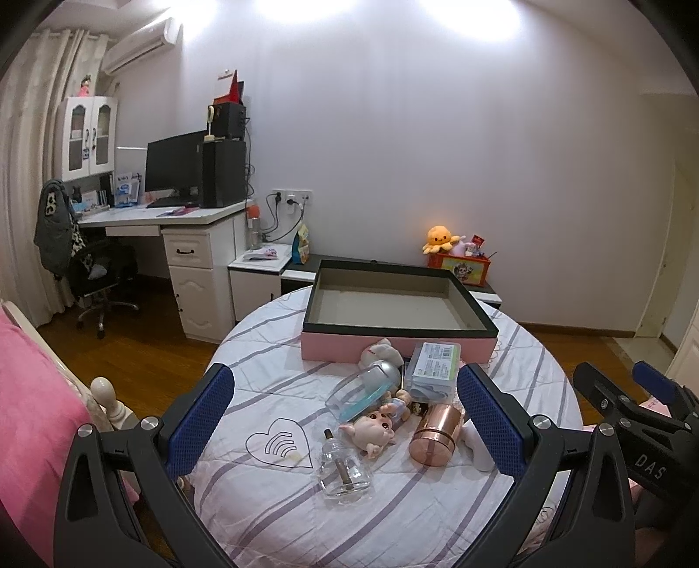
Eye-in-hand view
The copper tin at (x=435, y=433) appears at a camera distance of 21.5 centimeters.
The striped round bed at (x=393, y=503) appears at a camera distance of 17.9 centimeters.
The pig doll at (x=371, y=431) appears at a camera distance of 22.9 centimeters.
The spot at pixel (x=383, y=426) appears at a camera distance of 24.0 centimeters.
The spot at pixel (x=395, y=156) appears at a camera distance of 138.9 centimeters.
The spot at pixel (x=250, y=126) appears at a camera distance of 137.7 centimeters.
